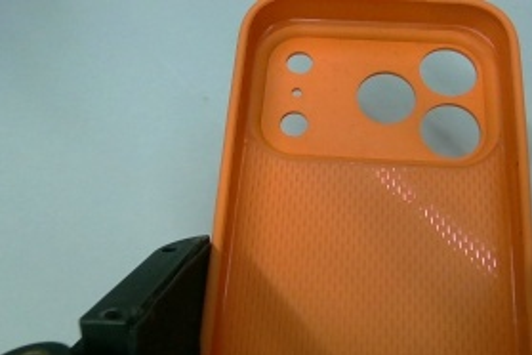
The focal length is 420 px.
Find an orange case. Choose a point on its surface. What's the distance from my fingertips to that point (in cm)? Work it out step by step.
Where the fingertips would meet: at (360, 253), depth ≈ 11.2 cm
Orange case: at (370, 338), depth ≈ 8.6 cm
Ahead = object depth - fingertip depth = 8.6 - 11.2 = -2.6 cm
Right of the fingertips ≈ 0.0 cm
Down from the fingertips ≈ 1.6 cm
Distance = sqrt(ahead^2 + right^2 + down^2) = sqrt((-2.6)^2 + 0.0^2 + 1.6^2) = 3.1 cm
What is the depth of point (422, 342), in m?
0.09
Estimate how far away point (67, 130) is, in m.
0.18
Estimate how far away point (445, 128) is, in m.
0.17
